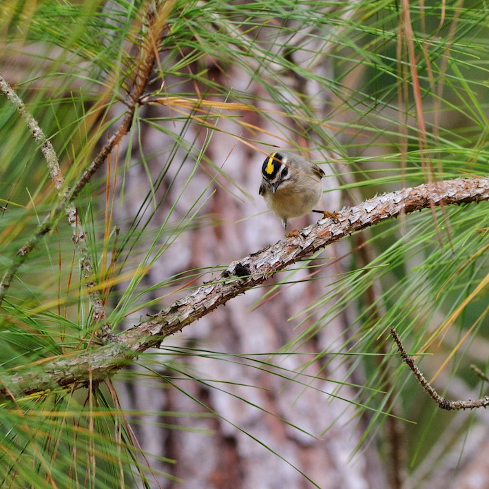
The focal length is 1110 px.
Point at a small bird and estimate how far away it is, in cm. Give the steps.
Position in the image: (290, 186)
Edges: (286, 152), (295, 233)
Apparent span = √((295 - 286)² + (233 - 152)²) = 81 px
True span ≈ 7.0 cm
Distance from the camera = focal length · true span / apparent span = 1110 · 7.0 / 81 = 95.9 cm
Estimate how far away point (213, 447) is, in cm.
105.8
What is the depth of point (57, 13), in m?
0.615
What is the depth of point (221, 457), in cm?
105.4
